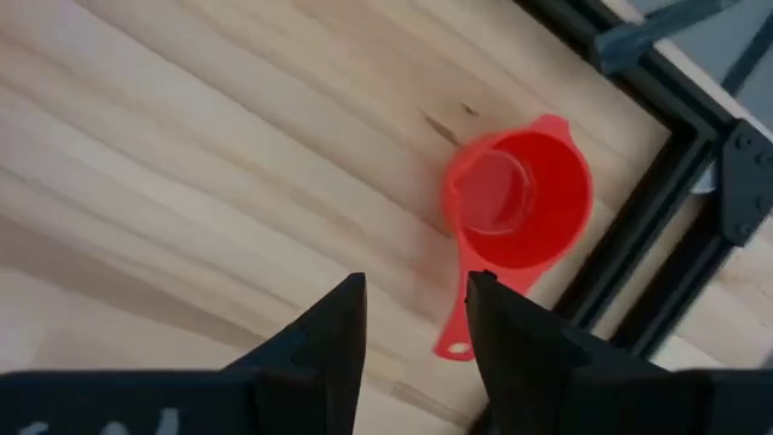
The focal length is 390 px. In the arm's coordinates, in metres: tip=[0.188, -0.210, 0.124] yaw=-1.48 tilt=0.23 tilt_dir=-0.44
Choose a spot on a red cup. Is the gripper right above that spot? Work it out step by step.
Red cup: pixel (519, 198)
Spot straight below the gripper: (375, 214)
Error right in the picture: about 0.094 m
Error up in the picture: about 0.008 m
Picture right, in the arm's axes = (cos(yaw), sin(yaw)) = (cos(-1.48), sin(-1.48)) = (0.091, -0.996)
Picture up, in the arm's axes = (-sin(yaw), cos(yaw)) = (0.996, 0.091)
Move = error right * picture right + error up * picture up = 0.094 * (0.091, -0.996) + 0.008 * (0.996, 0.091) = (0.017, -0.093) m
New position = tip + move = (0.188, -0.210) + (0.017, -0.093) = (0.205, -0.303) m
Length of the move = sqrt(0.017^2 + (-0.093)^2) = 0.095 m
Lined up (within 0.02 m)? 0.095 >= 0.02, so no
